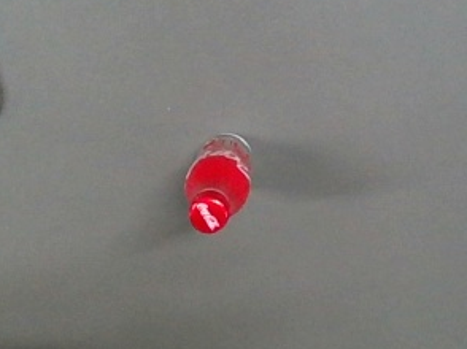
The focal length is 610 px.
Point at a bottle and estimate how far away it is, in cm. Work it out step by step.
Pixel: (219, 172)
Endpoints: (185, 184), (250, 184)
Size in pixels = 250 - 185 = 65 px
Physical size: about 5.3 cm
Depth = focal length * physical size / size in pixels = 610 * 5.3 / 65 = 49.7 cm
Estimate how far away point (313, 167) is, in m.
0.604
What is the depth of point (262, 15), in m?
0.567
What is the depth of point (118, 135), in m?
0.588
